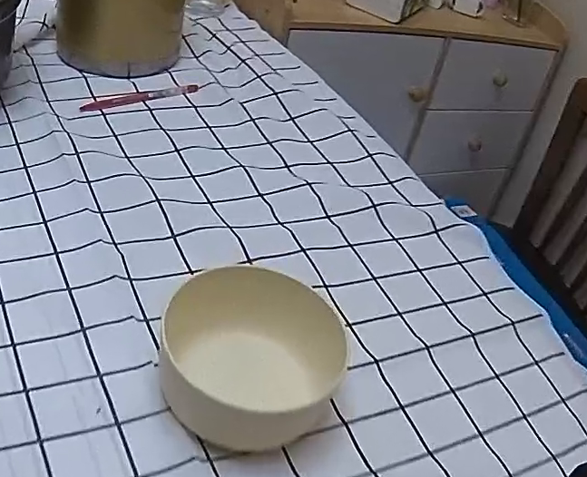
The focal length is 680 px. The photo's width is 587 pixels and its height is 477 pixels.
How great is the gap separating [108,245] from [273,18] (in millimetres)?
504

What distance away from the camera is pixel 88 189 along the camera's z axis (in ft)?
1.772

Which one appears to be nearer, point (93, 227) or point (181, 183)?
point (93, 227)

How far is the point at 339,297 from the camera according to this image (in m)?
0.515

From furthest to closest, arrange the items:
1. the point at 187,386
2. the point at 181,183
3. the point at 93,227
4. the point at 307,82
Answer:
the point at 307,82, the point at 181,183, the point at 93,227, the point at 187,386

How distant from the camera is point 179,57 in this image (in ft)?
2.538

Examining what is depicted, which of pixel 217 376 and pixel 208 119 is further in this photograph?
pixel 208 119

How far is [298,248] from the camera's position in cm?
54.6

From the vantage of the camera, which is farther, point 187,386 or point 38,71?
point 38,71

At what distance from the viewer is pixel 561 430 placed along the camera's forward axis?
471mm

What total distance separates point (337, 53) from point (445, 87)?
0.241 m

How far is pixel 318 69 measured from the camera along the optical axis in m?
0.938

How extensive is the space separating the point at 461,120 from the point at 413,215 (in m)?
0.602

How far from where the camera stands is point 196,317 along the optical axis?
41.9cm

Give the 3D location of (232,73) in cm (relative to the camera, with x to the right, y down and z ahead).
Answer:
(-6.3, -18.9, 75.9)

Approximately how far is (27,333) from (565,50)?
111.0 cm

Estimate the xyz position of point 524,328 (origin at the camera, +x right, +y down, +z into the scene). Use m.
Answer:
(0.197, 0.068, 0.546)

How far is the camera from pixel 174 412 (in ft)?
1.265

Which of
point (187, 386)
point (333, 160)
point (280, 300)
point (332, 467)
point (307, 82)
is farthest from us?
point (307, 82)

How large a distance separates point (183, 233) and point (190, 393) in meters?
0.192

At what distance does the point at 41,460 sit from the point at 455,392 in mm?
289

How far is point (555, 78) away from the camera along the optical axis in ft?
3.959

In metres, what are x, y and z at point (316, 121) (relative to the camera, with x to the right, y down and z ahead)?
(0.026, -0.122, 0.708)
